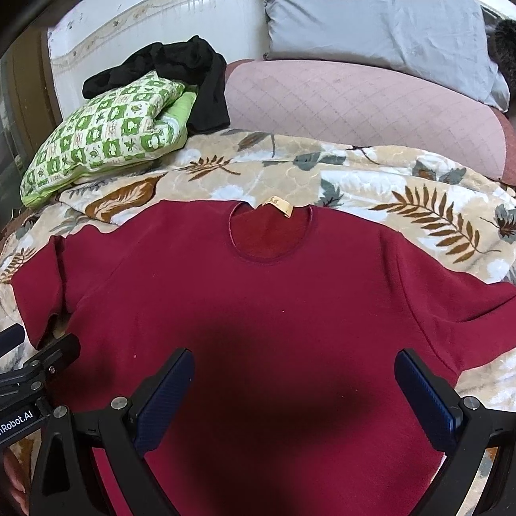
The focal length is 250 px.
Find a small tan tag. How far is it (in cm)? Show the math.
Pixel: (279, 204)
Edge pixels: (267, 199), (292, 211)
Span in pixels = √((292 − 267)² + (211 − 199)²) = 28 px
Actual span ≈ 3.4 cm
Distance from the camera = focal length × actual span ÷ span in pixels = 250 × 3.4 ÷ 28 = 30.4 cm
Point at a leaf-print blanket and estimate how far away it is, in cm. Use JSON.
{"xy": [428, 191], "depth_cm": 31.5}
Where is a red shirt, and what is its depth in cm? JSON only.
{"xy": [272, 318], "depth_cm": 19.9}
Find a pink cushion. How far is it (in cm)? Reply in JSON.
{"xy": [360, 115], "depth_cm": 36.7}
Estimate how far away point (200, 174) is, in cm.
33.3
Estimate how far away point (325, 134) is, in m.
0.398
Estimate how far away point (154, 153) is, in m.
0.350
